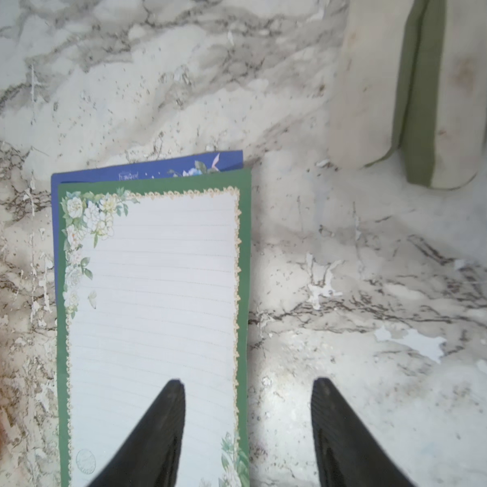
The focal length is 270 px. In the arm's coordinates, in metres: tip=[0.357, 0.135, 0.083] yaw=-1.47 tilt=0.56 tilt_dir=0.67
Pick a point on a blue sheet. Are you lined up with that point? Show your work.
Blue sheet: at (144, 171)
Spot straight below the gripper: (282, 329)
Offset right in the image ≈ -0.102 m
Offset up in the image ≈ 0.099 m
Image right, in the arm's axes = (cos(yaw), sin(yaw)) = (cos(-1.47), sin(-1.47)) = (0.101, -0.995)
Image up, in the arm's axes = (-sin(yaw), cos(yaw)) = (0.995, 0.101)
Move = offset right · image right + offset up · image up = -0.102 · (0.101, -0.995) + 0.099 · (0.995, 0.101) = (0.088, 0.111) m
Target = tip + move = (0.357, 0.135) + (0.088, 0.111) = (0.445, 0.246) m
Length of the move = √(0.088² + 0.111²) = 0.142 m
Lined up (within 0.02 m)? 0.142 ≥ 0.02, so no
